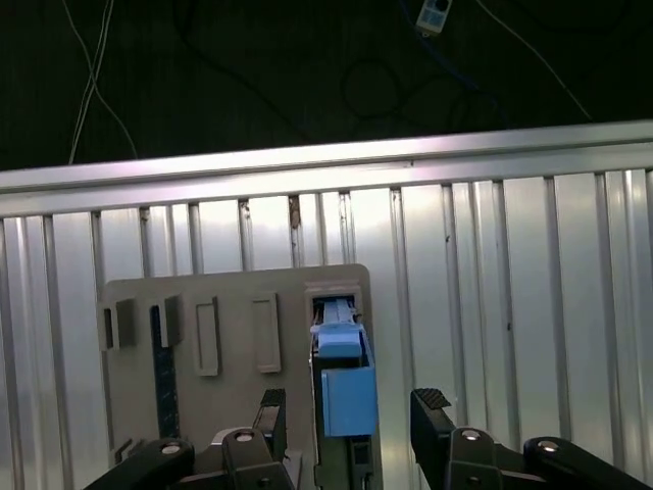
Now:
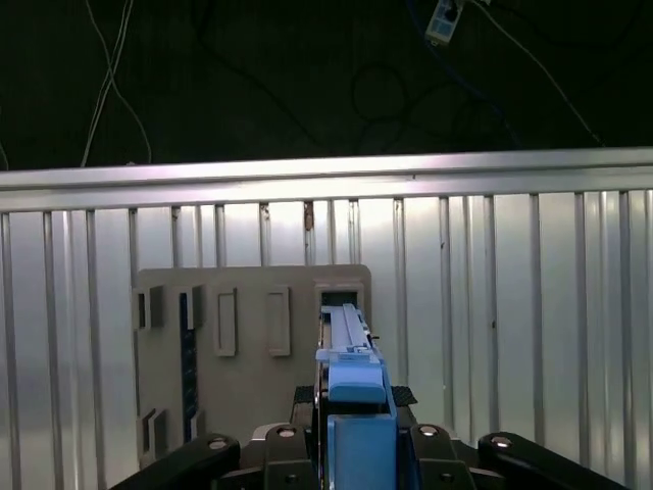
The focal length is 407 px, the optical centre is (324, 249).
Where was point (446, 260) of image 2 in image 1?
[452, 256]
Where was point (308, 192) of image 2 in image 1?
[293, 185]
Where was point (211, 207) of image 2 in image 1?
[184, 207]
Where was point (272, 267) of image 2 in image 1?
[256, 272]
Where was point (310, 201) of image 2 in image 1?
[296, 195]
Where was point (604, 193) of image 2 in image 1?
[628, 172]
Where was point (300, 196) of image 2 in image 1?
[284, 190]
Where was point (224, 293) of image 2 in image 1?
[203, 303]
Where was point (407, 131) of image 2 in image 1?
[401, 125]
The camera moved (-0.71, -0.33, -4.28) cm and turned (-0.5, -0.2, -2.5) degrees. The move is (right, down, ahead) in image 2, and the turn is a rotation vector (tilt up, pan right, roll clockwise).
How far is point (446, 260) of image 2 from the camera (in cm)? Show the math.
In image 1: (452, 256)
Lens distortion: small
With the camera's turn undone = (452, 256) rotated by (0.5, 0.2, 2.5) degrees = (453, 258)
Parallax in x = 453 - 446 = 7 px, too small to triangulate
Depth ≈ 36.1 cm
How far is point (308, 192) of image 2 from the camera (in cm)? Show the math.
In image 1: (293, 185)
Lens distortion: small
With the camera's turn undone = (293, 185) rotated by (0.5, 0.2, 2.5) degrees = (297, 180)
Parallax in y = 180 - 192 = -12 px
Pixels from centre = 180 - 249 = -69 px
Depth = (focal length * move down - pixels from centre * move ahead) / parallax = (407 * (-0.33) - (-69) * (-4.28)) / (-12) = (-134.31 - 295.32) / (-12) = -429.63 / (-12) = 35.8 cm
